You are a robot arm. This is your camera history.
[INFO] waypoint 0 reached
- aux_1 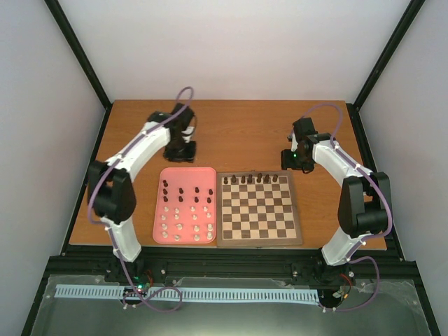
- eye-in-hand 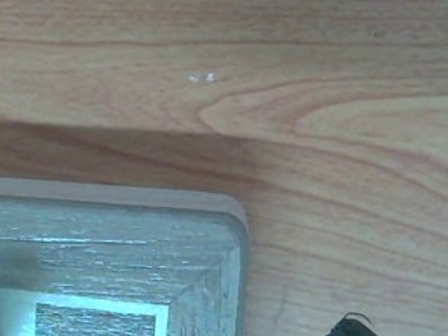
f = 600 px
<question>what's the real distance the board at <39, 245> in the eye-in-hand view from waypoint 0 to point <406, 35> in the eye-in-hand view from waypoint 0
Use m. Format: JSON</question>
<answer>{"answer_m": 0.110}</answer>
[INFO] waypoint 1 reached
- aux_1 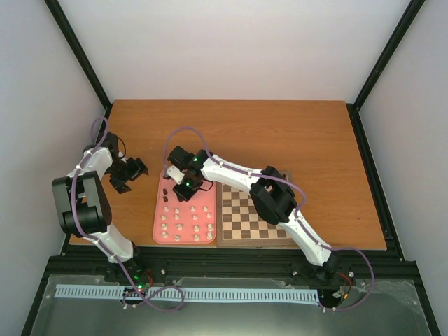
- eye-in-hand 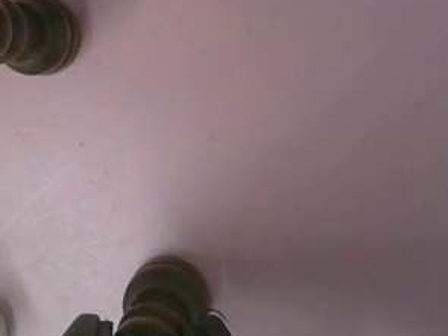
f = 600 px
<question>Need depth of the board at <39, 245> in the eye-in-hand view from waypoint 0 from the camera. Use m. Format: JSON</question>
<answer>{"answer_m": 0.146}</answer>
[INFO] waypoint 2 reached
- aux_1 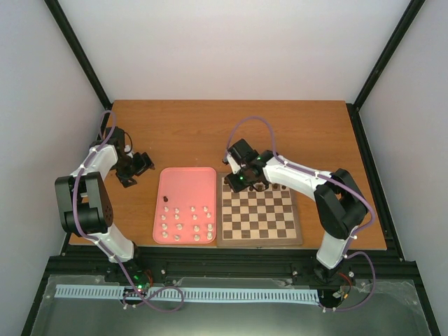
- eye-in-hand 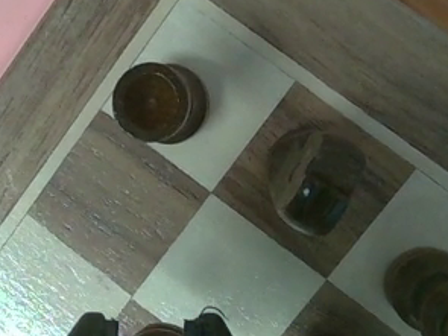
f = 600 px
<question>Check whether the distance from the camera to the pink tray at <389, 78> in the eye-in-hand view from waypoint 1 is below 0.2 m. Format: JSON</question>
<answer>{"answer": true}</answer>
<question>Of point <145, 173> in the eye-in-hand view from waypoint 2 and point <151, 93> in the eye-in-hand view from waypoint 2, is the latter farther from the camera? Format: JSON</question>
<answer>{"answer": false}</answer>
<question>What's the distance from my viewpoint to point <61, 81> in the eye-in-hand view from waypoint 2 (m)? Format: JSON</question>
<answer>{"answer_m": 0.130}</answer>
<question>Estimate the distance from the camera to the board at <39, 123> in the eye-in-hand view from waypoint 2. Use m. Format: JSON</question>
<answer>{"answer_m": 0.131}</answer>
